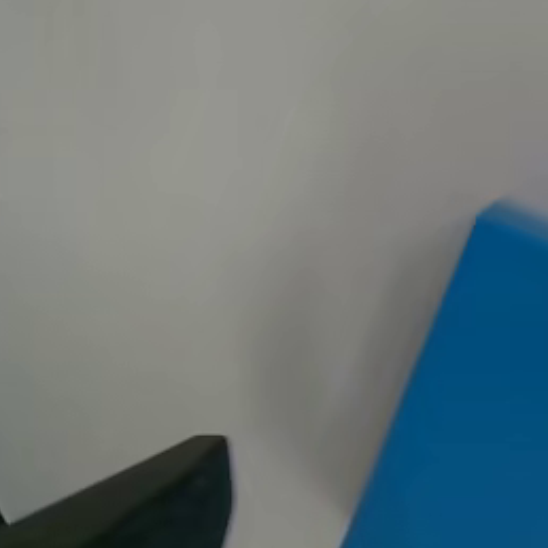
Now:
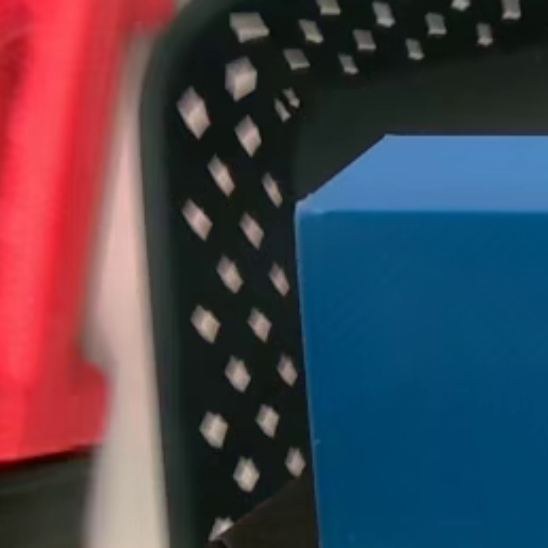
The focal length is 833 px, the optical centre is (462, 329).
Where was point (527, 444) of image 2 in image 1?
moved
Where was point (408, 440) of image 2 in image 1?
moved
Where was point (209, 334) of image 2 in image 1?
out of view
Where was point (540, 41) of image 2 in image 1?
out of view
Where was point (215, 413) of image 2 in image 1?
out of view
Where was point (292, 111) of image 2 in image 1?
out of view
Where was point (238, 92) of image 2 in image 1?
out of view
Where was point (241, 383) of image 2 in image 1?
out of view
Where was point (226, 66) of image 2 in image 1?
out of view
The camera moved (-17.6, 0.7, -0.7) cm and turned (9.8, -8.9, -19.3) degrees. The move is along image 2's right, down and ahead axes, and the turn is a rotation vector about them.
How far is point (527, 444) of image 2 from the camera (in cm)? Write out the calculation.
Same point in image 1: it moved, so can't triangulate
Depth ≈ 6.2 cm
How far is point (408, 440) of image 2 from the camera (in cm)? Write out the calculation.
Same point in image 1: it moved, so can't triangulate
Depth ≈ 6.2 cm
